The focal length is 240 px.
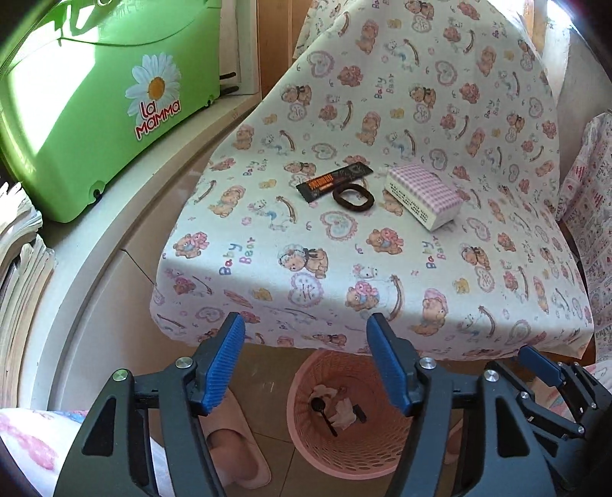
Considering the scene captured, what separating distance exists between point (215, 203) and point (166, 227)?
4.27 inches

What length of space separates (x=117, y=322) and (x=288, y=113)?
1.061 ft

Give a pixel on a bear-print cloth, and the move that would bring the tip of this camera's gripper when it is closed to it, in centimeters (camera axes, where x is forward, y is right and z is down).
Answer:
[344, 260], offset (4.9, 3.1, -3.1)

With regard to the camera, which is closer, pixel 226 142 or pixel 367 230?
pixel 367 230

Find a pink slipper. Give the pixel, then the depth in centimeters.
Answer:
(237, 450), 31.9 centimeters

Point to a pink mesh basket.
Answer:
[367, 455]

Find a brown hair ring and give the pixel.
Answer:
[353,197]

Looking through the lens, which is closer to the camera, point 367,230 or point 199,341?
point 367,230

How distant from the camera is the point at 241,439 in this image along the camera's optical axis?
0.354 m

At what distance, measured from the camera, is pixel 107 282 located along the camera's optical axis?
18.3 cm

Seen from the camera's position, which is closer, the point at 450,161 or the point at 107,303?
the point at 107,303

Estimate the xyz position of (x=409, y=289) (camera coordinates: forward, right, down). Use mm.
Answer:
(165, 80, 26)

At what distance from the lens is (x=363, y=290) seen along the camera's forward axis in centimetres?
16.3

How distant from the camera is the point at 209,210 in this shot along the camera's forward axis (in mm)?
212

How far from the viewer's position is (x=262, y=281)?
16.8 cm

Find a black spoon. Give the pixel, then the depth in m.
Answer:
(319, 408), 0.430 m

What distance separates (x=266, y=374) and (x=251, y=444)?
0.577ft

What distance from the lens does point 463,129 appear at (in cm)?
23.6

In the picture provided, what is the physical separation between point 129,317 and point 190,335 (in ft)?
0.272

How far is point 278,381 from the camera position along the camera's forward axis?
0.487m

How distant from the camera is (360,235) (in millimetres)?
197

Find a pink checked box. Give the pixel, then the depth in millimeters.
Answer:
(425, 195), 191 millimeters

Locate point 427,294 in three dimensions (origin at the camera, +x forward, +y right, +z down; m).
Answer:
(0.162, 0.095, 0.030)
